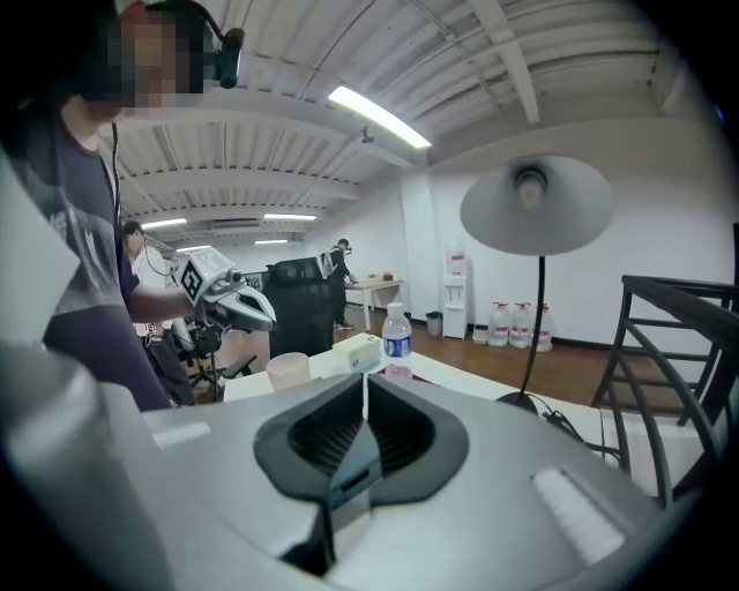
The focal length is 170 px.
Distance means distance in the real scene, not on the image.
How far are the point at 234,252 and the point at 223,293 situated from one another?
5387 millimetres

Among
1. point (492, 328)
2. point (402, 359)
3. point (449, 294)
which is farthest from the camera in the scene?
point (449, 294)

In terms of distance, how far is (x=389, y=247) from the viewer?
337.7 centimetres

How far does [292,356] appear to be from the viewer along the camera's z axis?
0.311 m

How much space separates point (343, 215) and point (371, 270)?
1.687m

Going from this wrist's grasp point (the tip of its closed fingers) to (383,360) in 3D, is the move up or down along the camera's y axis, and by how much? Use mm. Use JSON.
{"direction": "down", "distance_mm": 189}

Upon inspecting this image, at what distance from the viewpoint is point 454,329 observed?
2.192 meters

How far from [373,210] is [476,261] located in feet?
7.575

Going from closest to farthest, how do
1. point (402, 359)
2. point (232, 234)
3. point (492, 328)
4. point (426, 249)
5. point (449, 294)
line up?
point (402, 359) < point (492, 328) < point (449, 294) < point (426, 249) < point (232, 234)

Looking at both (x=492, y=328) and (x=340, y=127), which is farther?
(x=492, y=328)

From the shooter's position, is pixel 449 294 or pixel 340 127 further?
pixel 449 294

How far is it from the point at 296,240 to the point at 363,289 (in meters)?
3.483

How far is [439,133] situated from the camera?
198.3 cm

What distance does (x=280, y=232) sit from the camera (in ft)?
15.571

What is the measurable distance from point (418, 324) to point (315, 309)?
225.2 centimetres

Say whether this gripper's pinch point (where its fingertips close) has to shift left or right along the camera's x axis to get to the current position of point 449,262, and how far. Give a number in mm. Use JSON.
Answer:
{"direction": "right", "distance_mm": 1118}

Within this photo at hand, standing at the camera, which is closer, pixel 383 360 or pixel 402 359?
pixel 402 359

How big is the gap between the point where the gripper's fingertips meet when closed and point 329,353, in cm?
58.1

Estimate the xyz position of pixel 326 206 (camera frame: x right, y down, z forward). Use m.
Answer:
(-1.158, -2.399, 4.685)

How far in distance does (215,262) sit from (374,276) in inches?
132.40

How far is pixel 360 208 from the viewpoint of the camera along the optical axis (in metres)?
3.764

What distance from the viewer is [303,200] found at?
4047mm

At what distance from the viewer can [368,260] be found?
3.862 meters

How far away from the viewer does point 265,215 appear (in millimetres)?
3879

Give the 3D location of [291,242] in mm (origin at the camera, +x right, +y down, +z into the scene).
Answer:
(-2291, -1409, 5003)

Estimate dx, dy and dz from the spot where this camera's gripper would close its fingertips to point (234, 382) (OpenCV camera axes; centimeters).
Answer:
(-41.1, 24.7, 33.0)

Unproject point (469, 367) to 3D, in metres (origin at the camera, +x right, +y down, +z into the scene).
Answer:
(1.053, 0.806, 1.532)
